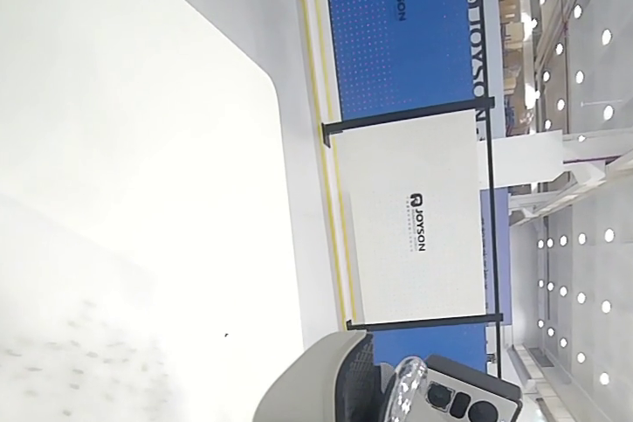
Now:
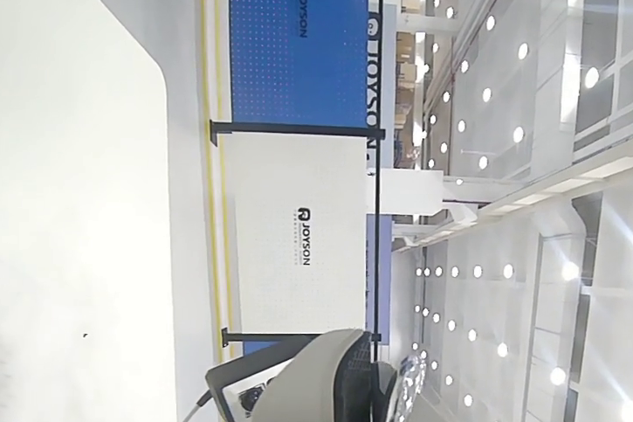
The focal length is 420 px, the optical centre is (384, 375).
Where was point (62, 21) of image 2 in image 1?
[177, 47]
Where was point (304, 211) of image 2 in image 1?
[416, 197]
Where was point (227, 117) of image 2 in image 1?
[337, 117]
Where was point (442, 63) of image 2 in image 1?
[551, 14]
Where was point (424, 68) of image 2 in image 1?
[532, 24]
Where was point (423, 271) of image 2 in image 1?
[545, 242]
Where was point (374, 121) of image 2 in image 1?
[481, 91]
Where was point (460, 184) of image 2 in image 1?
[583, 141]
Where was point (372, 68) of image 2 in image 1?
[475, 37]
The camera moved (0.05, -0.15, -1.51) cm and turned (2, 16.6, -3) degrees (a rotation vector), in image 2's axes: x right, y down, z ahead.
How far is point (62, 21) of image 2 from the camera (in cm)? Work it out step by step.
Same point in image 1: (177, 47)
Lens distortion: too large to triangulate
Estimated depth ~ 31.9 cm
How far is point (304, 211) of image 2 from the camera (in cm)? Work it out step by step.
Same point in image 1: (416, 197)
Lens distortion: small
Corrected for the turn = (416, 197) rotated by (-2, -16.6, 3) degrees = (302, 210)
Disparity in x = 302 - 304 = -2 px, too small to triangulate
Estimated depth ~ 290.9 cm
